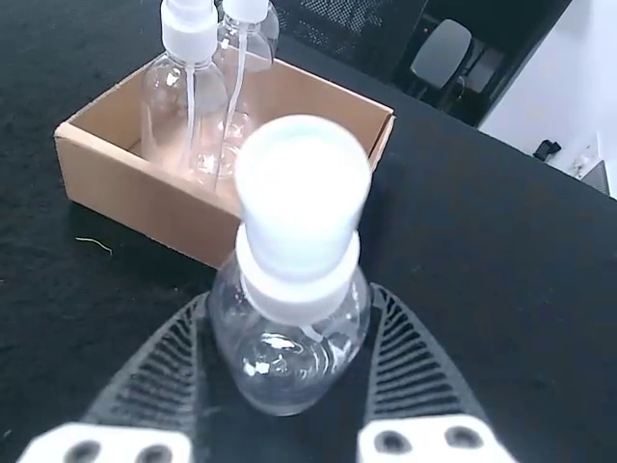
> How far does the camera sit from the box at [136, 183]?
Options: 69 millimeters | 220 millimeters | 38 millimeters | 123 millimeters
220 millimeters
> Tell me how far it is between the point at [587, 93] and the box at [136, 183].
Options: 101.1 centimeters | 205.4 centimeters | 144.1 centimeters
144.1 centimeters
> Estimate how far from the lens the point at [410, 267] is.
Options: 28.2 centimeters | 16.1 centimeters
28.2 centimeters
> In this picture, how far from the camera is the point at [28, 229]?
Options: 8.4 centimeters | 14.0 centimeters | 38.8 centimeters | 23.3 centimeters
23.3 centimeters
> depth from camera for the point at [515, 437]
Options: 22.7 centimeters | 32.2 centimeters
22.7 centimeters
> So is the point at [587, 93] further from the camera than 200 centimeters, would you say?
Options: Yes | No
No
